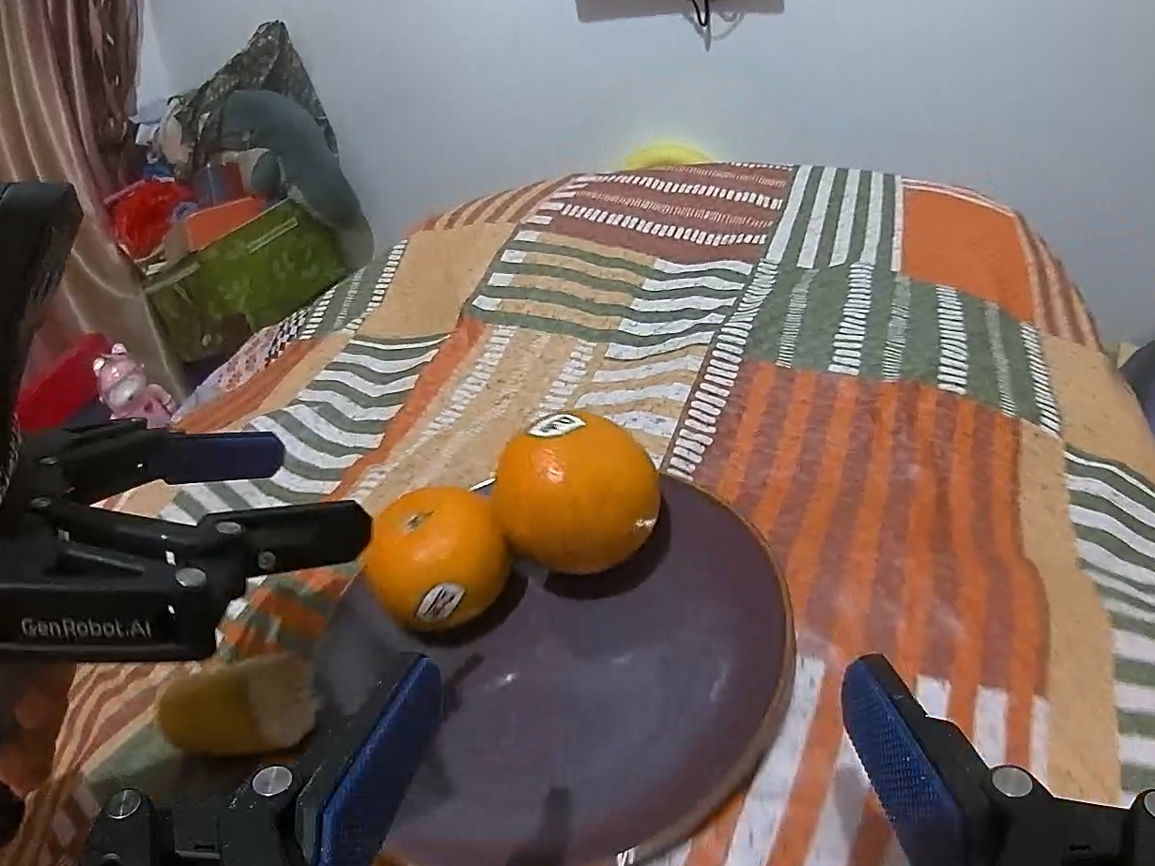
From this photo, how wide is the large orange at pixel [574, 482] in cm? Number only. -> 6.4
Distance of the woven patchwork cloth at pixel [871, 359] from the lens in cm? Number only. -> 30.9
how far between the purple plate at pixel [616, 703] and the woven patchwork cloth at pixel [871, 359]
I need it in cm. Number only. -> 23.8
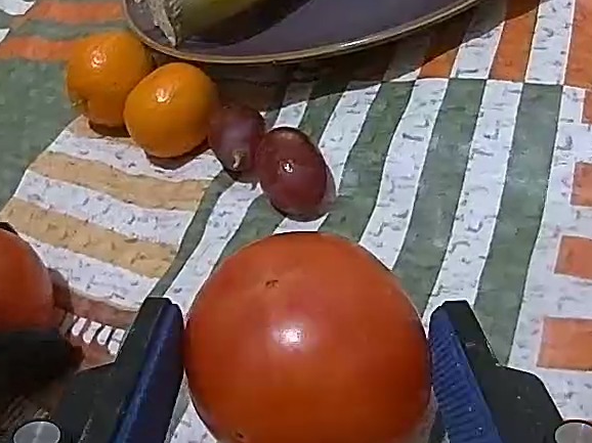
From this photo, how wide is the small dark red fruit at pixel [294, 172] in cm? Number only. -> 1.9
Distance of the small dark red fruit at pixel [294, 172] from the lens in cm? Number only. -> 18.0
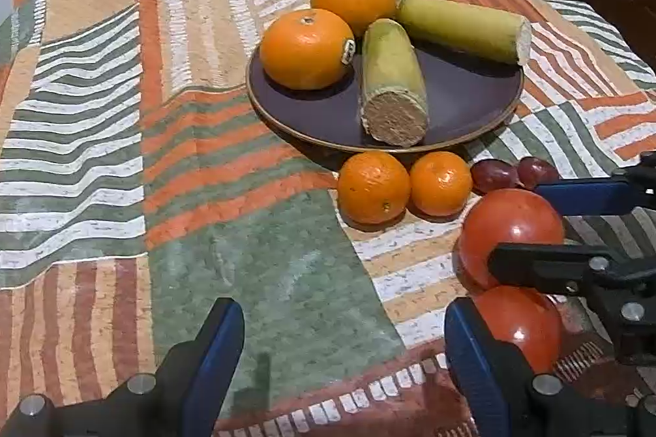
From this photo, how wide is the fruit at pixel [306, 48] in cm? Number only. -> 6.2
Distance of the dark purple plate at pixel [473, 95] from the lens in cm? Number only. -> 25.6
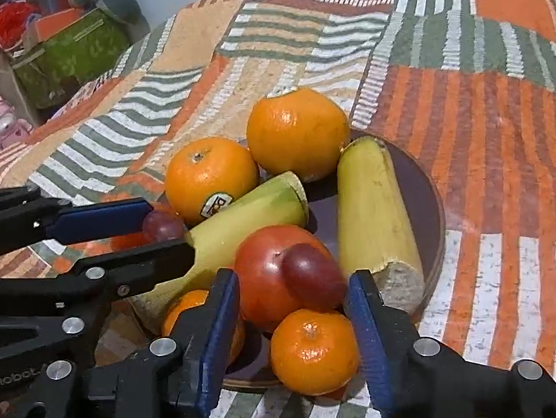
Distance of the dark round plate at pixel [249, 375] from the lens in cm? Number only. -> 14.0
